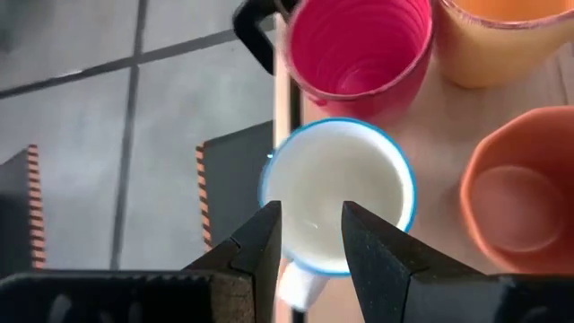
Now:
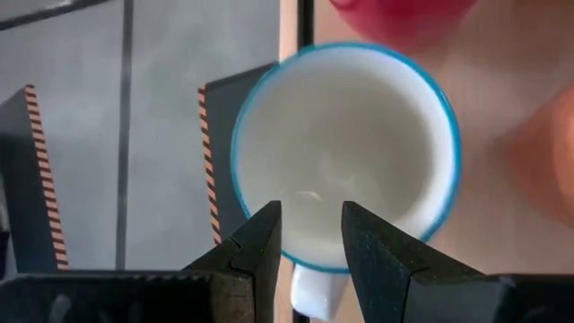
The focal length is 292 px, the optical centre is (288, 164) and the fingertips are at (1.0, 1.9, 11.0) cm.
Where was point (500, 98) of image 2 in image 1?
[444, 161]
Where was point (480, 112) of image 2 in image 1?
[430, 171]
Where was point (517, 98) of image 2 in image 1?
[455, 160]
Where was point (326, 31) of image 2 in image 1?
[311, 115]
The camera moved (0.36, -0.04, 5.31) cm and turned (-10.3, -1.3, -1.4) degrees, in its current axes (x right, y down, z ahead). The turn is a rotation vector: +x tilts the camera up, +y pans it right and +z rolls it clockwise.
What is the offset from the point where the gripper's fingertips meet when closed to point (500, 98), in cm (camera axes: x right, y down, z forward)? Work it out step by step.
In image 1: (444, 161)
Lens distortion: small
With the camera's turn undone = (444, 161) rotated by (10.3, 1.3, 1.4) degrees = (456, 112)
Parallax in x = 456 - 500 = -44 px
Pixels from centre = 456 - 288 = 168 px
Depth = (focal length × move right - pixels from centre × move ahead) / parallax = (292 × 0.36 - 168 × 5.31) / (-44) = (105.12 - 892.08) / (-44) = -786.96 / (-44) = 17.9 cm
Right of the camera ≈ 13.2 cm
Down from the camera ≈ -4.1 cm
Offset = (right, down, depth) - fingertips = (13.2, -4.1, 17.9) - (1.0, 1.9, 11.0) = (12.2, -6.0, 6.9) cm
Is that point where the fingertips would close? no
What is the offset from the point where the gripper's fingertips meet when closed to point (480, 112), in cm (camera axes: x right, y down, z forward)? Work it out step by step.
In image 1: (430, 171)
Lens distortion: small
With the camera's turn undone = (430, 171) rotated by (10.3, 1.3, 1.4) degrees = (440, 122)
Parallax in x = 440 - 480 = -40 px
Pixels from centre = 440 - 288 = 152 px
Depth = (focal length × move right - pixels from centre × move ahead) / parallax = (292 × 0.36 - 152 × 5.31) / (-40) = (105.12 - 807.12) / (-40) = -702 / (-40) = 17.6 cm
Right of the camera = (x - centre x) × depth / focal length = (480 - 288) × 17.6 / 292 = 11.6 cm
Down from the camera = (y - centre y) × depth / focal length = (112 - 164) × 17.6 / 292 = -3.1 cm
Offset = (right, down, depth) - fingertips = (11.6, -3.1, 17.6) - (1.0, 1.9, 11.0) = (10.6, -5.0, 6.6) cm
Is that point where the fingertips would close? no
